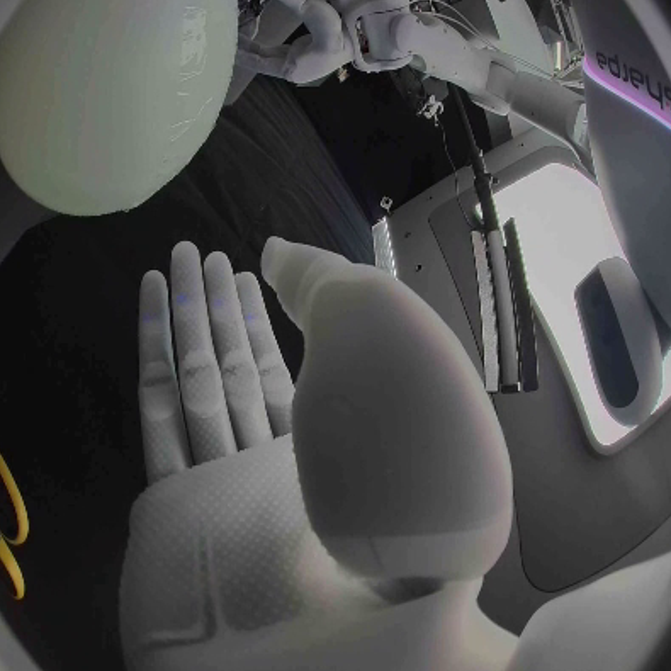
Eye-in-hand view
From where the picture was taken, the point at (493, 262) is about 20.6 in away.
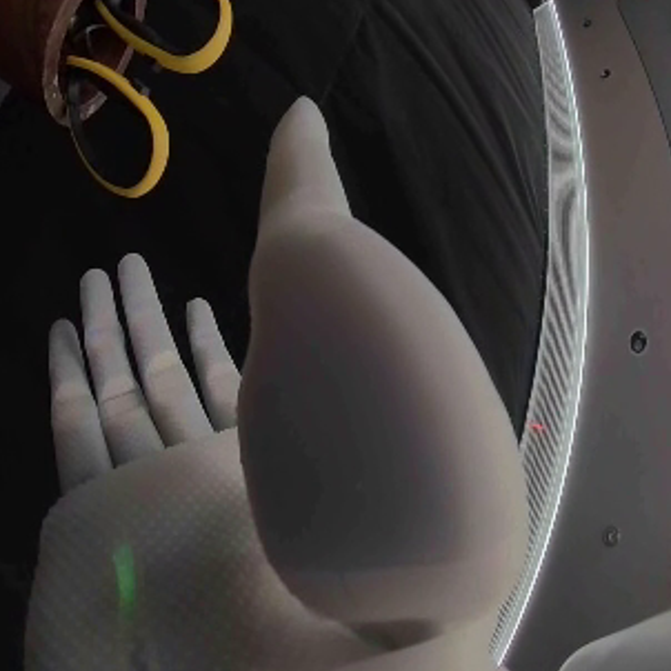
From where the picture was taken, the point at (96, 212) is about 15.1 in away.
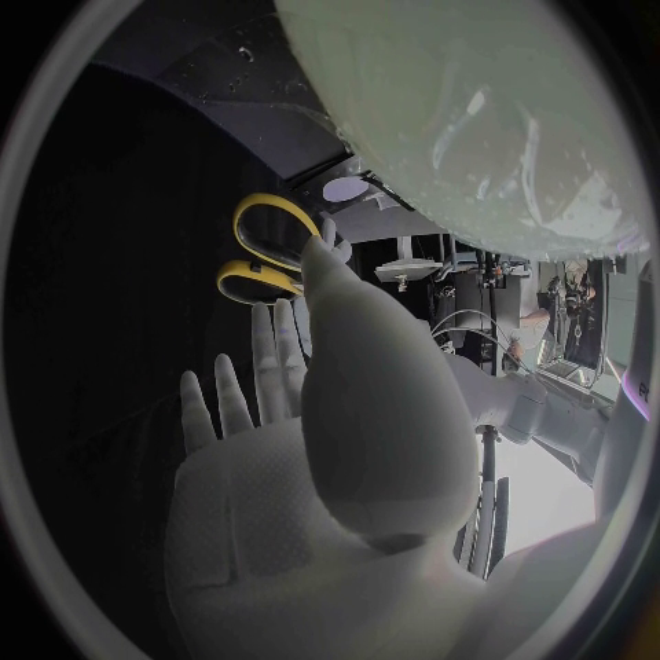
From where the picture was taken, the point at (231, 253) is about 20.9 in away.
